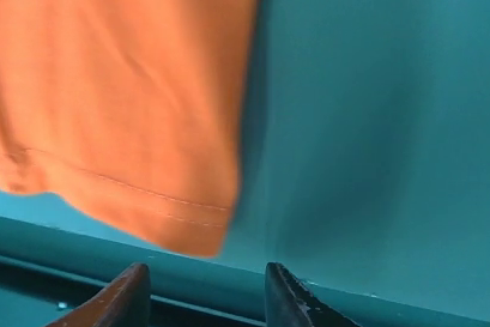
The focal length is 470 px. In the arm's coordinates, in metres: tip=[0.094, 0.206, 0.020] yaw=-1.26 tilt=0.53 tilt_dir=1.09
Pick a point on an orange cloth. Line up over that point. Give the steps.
Orange cloth: at (70, 48)
Going straight down, the gripper lands at: (212, 260)
Error right in the image: about -0.044 m
Error up in the image: about 0.063 m
Image right, in the arm's axes = (cos(yaw), sin(yaw)) = (cos(-1.26), sin(-1.26)) = (0.306, -0.952)
Image up, in the arm's axes = (-sin(yaw), cos(yaw)) = (0.952, 0.306)
Move = error right * image right + error up * image up = -0.044 * (0.306, -0.952) + 0.063 * (0.952, 0.306) = (0.047, 0.061) m
Target = tip + move = (0.094, 0.206) + (0.047, 0.061) = (0.141, 0.267) m
Length of the move = sqrt(0.047^2 + 0.061^2) = 0.077 m
Already lined up (within 0.02 m)? 0.077 >= 0.02, so no
